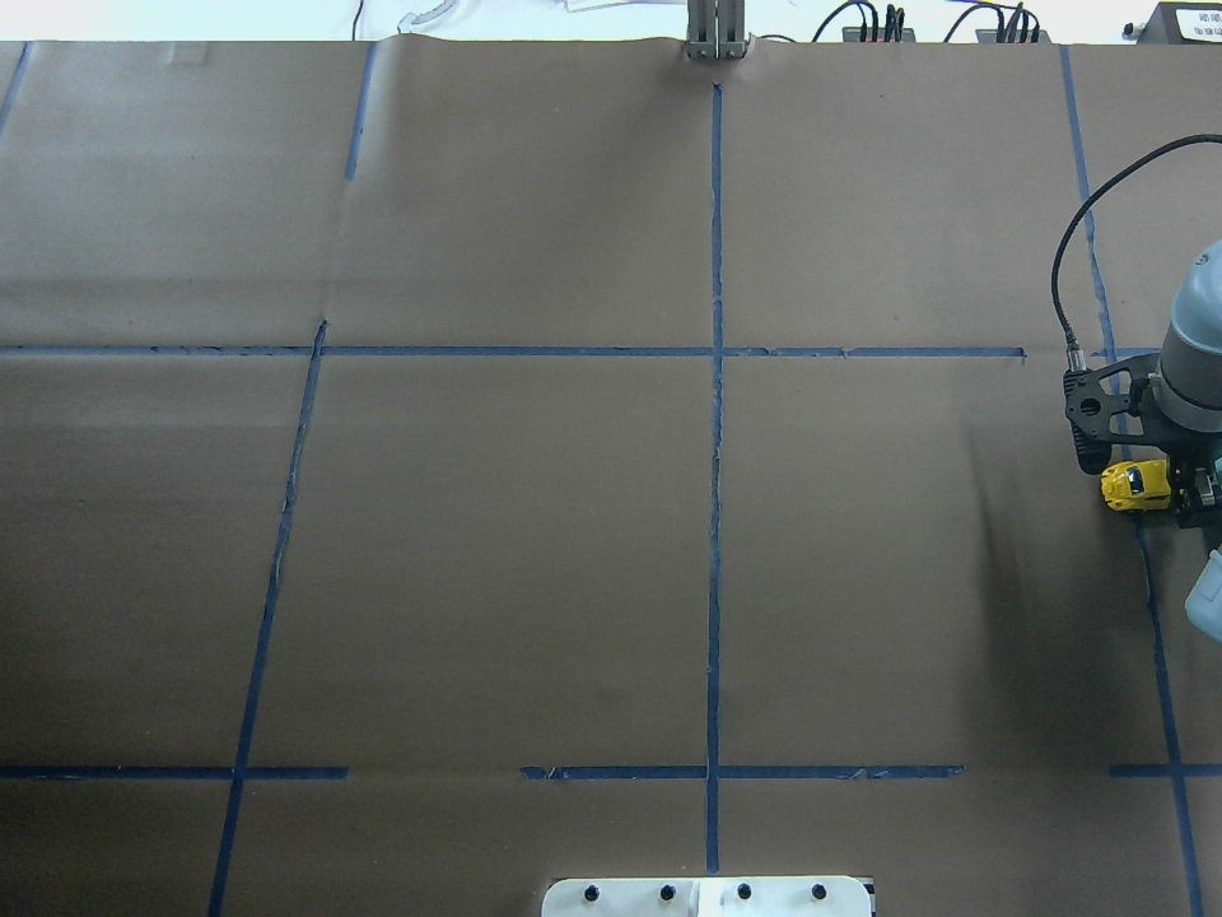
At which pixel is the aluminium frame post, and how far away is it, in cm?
(716, 28), 99.3 cm
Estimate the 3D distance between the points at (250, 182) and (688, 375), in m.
0.534
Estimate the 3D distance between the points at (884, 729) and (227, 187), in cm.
88.3
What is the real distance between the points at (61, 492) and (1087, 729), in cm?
96.3
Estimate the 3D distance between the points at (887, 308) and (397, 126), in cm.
57.5
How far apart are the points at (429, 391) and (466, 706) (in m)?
0.311
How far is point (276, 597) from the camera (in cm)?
80.2
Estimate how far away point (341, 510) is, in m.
0.830
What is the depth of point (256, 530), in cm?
82.7
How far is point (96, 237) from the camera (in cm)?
93.6
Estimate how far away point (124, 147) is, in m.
0.977
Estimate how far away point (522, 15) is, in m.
1.194
